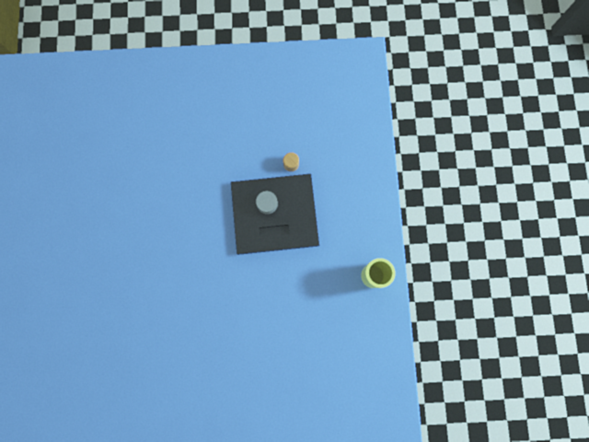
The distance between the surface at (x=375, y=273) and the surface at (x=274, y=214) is 15.4 centimetres.
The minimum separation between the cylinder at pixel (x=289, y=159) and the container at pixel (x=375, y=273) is 15.8 centimetres.
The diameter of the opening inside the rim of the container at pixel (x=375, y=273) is 2.8 centimetres.
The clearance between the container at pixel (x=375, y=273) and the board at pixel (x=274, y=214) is 6.4 centimetres.
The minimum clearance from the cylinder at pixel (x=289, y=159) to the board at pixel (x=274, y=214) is 0.7 centimetres.
